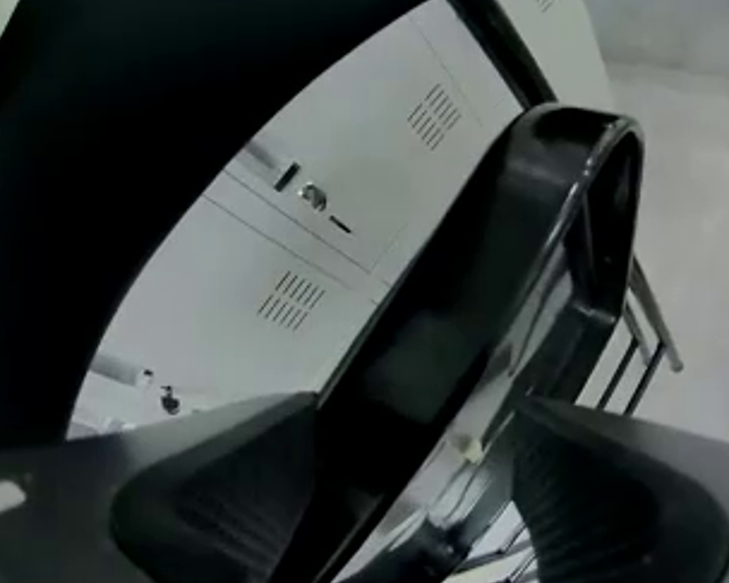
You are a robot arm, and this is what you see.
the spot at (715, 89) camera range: 609 millimeters
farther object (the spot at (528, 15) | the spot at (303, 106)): the spot at (528, 15)
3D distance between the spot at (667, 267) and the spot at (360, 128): 747 millimeters
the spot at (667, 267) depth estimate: 646 millimeters
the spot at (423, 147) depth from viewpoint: 421 millimeters
